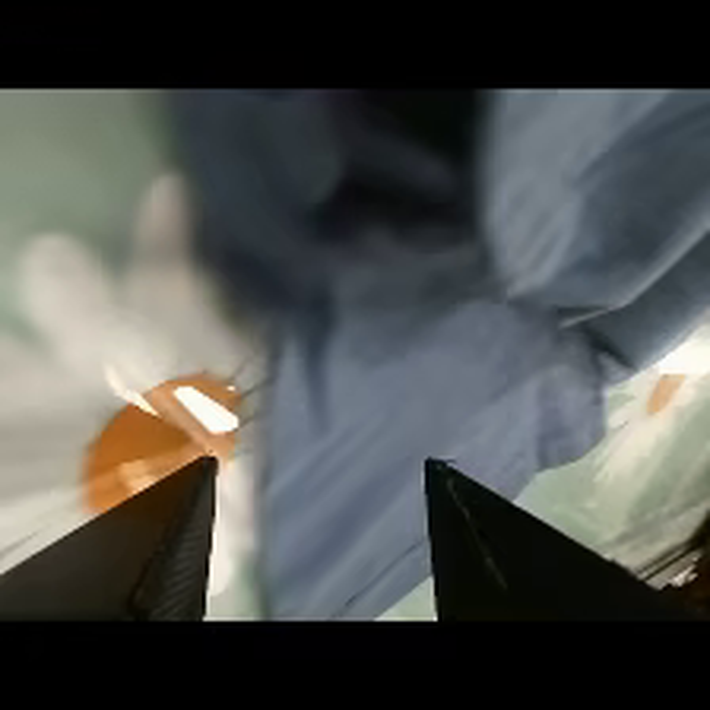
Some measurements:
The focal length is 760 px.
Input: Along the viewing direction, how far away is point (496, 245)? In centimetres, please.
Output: 22.4 cm
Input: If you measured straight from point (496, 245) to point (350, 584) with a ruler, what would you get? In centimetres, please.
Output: 12.8 cm
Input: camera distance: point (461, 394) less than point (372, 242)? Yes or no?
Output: no
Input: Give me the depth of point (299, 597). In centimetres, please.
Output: 24.9 cm
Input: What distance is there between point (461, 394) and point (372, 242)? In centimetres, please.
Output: 8.6 cm
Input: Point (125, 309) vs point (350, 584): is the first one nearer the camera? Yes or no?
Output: yes
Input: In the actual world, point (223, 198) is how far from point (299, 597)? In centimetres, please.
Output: 14.8 cm
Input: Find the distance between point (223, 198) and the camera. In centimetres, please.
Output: 14.9 cm
